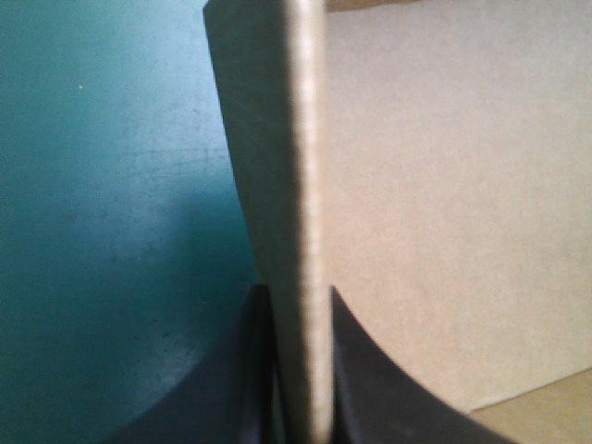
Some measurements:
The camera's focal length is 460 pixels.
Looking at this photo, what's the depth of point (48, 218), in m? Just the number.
0.267
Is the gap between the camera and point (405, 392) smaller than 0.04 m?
No.
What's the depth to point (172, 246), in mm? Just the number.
287
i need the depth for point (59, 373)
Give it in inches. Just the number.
10.3
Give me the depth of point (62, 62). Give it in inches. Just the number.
10.9
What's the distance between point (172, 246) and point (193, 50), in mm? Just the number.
130
